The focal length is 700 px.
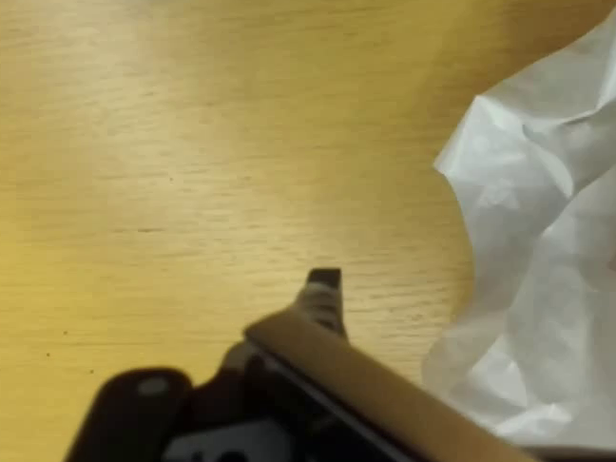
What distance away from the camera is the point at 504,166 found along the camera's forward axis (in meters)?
0.191

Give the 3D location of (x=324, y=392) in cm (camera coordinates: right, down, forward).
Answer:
(0.3, 2.3, 10.3)

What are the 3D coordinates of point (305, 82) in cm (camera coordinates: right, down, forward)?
(0.0, -4.9, 23.1)

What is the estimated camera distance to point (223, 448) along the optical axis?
11.4cm

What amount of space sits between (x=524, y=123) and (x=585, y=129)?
1.6 cm

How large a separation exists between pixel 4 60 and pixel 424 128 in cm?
15.6

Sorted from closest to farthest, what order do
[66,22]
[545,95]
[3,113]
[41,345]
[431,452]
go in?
[431,452], [545,95], [66,22], [3,113], [41,345]

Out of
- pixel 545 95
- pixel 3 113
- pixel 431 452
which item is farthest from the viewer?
pixel 3 113

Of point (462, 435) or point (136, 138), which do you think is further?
point (136, 138)

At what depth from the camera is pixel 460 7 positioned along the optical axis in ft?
0.660

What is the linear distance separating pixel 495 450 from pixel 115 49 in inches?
8.15

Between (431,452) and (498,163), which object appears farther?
(498,163)

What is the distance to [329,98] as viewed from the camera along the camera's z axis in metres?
0.231

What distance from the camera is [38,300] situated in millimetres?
330

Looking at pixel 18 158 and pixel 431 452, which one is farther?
pixel 18 158

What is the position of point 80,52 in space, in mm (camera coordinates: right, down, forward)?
(-79, -63, 254)

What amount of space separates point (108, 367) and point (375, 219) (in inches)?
6.29

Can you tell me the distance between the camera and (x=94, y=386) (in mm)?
350

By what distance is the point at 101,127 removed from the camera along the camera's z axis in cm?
26.9

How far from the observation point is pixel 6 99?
0.906 feet

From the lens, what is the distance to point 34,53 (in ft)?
0.857

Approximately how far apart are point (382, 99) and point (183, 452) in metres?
0.147

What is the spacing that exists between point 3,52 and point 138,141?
0.056 metres
